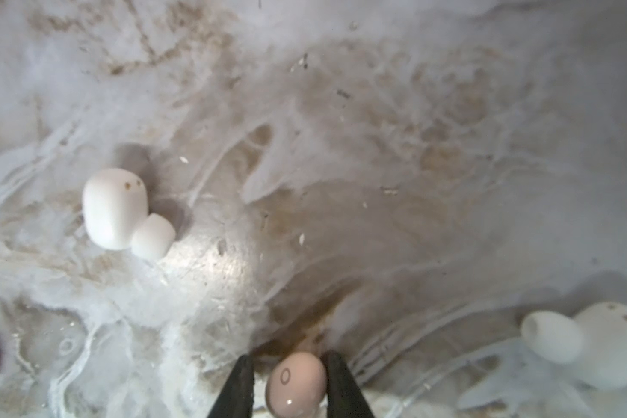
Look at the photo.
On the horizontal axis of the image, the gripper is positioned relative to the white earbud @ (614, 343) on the left.
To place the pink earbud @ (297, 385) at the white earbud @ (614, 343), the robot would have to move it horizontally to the right in the image.
